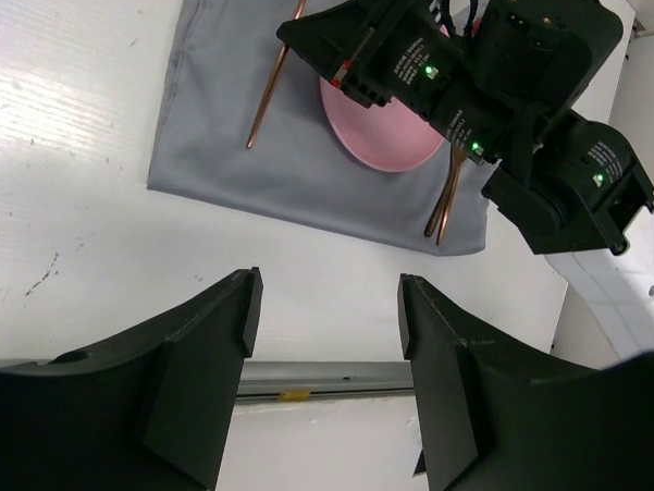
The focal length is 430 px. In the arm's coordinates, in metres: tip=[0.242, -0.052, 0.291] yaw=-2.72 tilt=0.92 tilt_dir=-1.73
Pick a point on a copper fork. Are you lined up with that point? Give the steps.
Copper fork: pixel (276, 74)
Spot straight below the gripper: (152, 211)
Offset right in the picture: about 0.119 m
Offset up in the picture: about 0.130 m
Picture right, in the arm's axes = (cos(yaw), sin(yaw)) = (cos(-2.72), sin(-2.72)) = (-0.912, -0.409)
Picture up, in the arm's axes = (-sin(yaw), cos(yaw)) = (0.409, -0.912)
Move = offset right * picture right + offset up * picture up = 0.119 * (-0.912, -0.409) + 0.130 * (0.409, -0.912) = (-0.055, -0.167) m
New position = tip + move = (0.242, -0.052) + (-0.055, -0.167) = (0.187, -0.219) m
Distance to move = sqrt((-0.055)^2 + (-0.167)^2) = 0.176 m
Lined up (within 0.02 m)? 0.176 >= 0.02, so no
